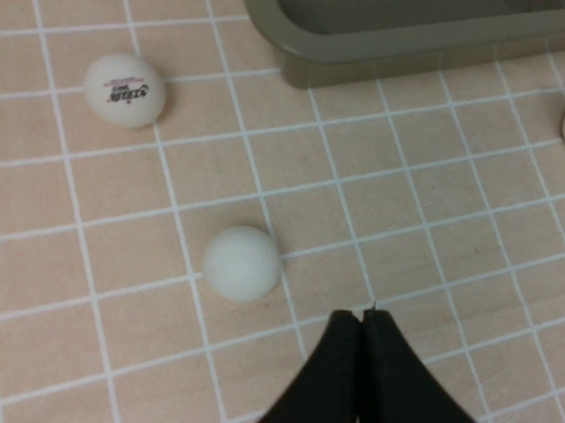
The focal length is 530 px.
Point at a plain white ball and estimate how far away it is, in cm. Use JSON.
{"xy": [243, 257], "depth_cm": 26.2}
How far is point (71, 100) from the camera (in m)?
0.29
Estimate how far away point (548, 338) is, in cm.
33.4
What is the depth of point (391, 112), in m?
0.35
